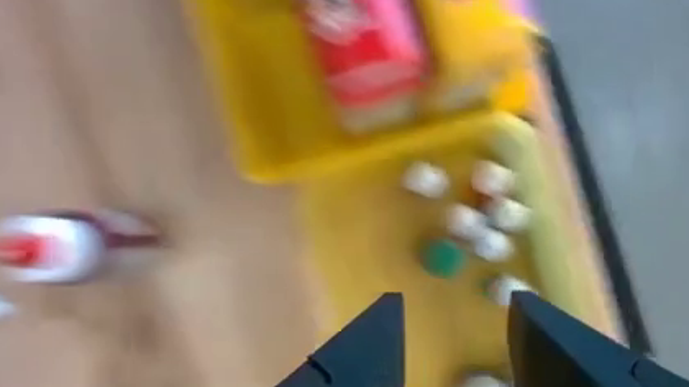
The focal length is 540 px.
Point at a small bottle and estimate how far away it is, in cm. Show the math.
Position in the image: (56, 248)
Endpoints: (69, 211), (71, 282)
Span in pixels = sqrt((71 - 69)**2 + (282 - 211)**2) = 71 px
Real span ~ 3.2 cm
Depth = focal length * real span / span in pixels = 540 * 3.2 / 71 = 24.3 cm
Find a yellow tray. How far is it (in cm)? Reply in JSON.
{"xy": [291, 141], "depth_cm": 31.8}
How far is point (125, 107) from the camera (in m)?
0.311
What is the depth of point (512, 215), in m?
0.292
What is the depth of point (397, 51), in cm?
20.0
